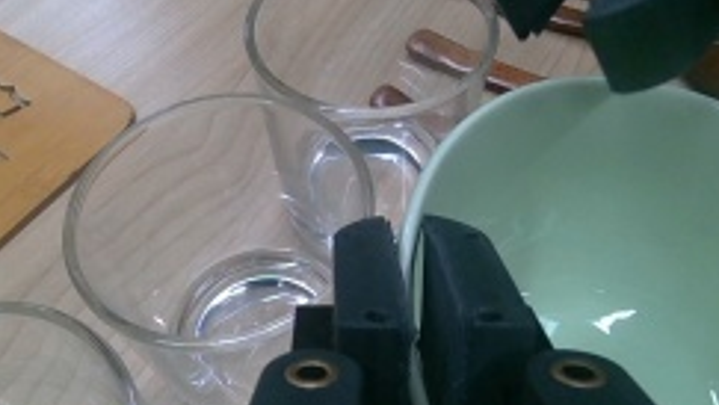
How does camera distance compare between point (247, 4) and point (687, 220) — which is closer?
point (687, 220)

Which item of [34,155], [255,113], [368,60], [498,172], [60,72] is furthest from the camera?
[60,72]

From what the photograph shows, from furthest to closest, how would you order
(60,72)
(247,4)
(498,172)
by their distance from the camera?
(247,4) → (60,72) → (498,172)

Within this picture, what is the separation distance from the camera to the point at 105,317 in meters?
0.137

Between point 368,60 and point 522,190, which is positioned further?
point 368,60

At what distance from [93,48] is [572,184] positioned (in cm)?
25.1

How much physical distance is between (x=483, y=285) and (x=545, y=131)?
54mm

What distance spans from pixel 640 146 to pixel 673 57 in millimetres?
30

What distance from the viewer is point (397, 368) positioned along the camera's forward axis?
0.075m

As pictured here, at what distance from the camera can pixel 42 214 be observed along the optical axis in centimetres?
25.3

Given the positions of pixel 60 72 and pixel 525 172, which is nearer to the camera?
pixel 525 172

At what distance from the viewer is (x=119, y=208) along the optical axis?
0.562ft

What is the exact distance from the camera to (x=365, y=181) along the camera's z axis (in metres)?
0.159

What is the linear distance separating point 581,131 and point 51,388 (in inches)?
6.48

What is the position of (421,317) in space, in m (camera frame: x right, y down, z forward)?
(0.009, 0.017, 0.092)

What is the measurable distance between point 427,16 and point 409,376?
0.556 feet

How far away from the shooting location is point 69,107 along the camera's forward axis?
0.283 metres

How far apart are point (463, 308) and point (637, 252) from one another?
9.8 cm

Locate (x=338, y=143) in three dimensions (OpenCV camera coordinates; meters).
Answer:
(-0.005, -0.015, 0.165)

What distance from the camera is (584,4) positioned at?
1.056 feet

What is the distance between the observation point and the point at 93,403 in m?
0.192

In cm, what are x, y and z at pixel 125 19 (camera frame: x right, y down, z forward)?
(-11.7, -9.1, 32.1)

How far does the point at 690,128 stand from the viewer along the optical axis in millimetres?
134
